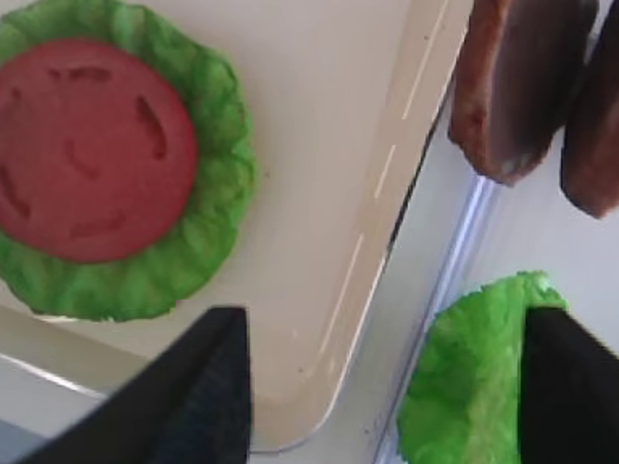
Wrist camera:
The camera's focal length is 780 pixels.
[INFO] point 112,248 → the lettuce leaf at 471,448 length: 15 centimetres
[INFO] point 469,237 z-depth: 31 centimetres
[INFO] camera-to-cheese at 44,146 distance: cheese not visible
